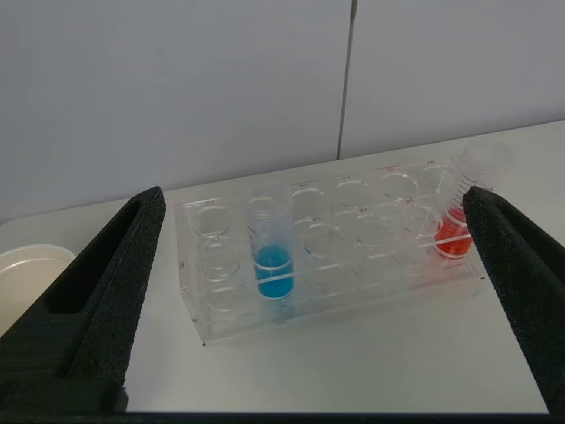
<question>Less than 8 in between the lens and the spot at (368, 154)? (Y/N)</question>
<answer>N</answer>
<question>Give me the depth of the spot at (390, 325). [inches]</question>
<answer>12.2</answer>
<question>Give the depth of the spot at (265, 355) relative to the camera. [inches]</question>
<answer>11.7</answer>
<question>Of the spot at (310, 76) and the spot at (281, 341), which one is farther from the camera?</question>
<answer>spot at (310, 76)</answer>
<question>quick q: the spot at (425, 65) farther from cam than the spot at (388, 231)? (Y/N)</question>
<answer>Y</answer>
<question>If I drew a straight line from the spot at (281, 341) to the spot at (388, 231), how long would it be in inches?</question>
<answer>5.0</answer>
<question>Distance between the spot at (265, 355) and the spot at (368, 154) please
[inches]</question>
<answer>10.3</answer>
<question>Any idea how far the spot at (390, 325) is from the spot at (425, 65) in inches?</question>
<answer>10.1</answer>
